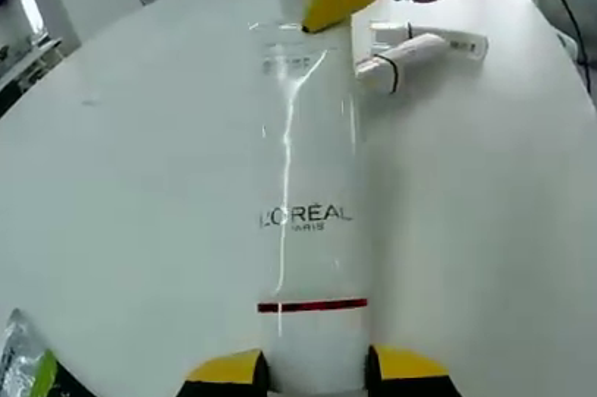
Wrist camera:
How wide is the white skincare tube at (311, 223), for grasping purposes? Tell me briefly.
Around 0.041 metres across.
